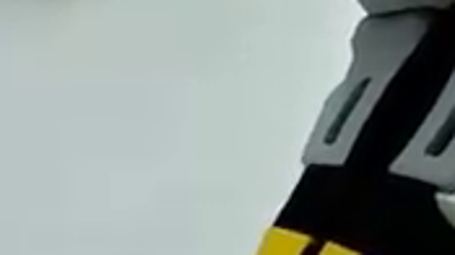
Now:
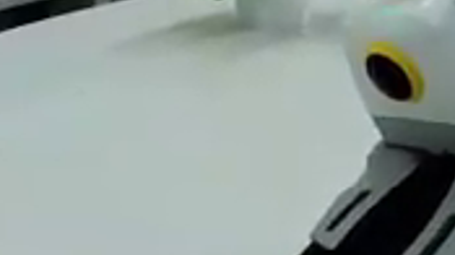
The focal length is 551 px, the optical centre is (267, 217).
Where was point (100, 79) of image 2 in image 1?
out of view
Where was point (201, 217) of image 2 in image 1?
[4, 240]
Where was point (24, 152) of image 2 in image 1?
out of view
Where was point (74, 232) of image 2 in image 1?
out of view
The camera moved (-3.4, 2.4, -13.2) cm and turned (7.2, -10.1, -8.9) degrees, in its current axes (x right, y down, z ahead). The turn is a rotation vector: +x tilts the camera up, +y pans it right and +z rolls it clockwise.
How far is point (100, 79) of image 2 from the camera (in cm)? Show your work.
Same point in image 1: out of view, so can't triangulate
Depth ~ 67.2 cm
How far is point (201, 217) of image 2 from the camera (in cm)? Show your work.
Same point in image 1: (4, 240)
Lens distortion: too large to triangulate
Depth ~ 37.3 cm
